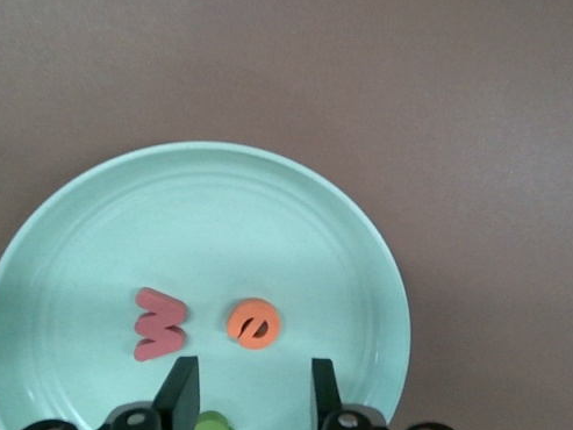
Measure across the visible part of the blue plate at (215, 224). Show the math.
Real size ≈ 19.5 cm
Edge pixels: (8, 247), (400, 391)
Size in pixels = √((400 - 8)² + (391 - 247)²) = 418 px
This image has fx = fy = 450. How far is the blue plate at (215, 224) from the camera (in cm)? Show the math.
Distance from the camera = focal length × real size / size in pixels = 450 × 19.5 / 418 = 21.0 cm
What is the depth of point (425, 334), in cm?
25.0
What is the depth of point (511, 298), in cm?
25.4
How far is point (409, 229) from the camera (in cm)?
24.1
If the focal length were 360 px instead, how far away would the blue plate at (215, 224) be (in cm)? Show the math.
Distance from the camera = focal length × real size / size in pixels = 360 × 19.5 / 418 = 16.8 cm
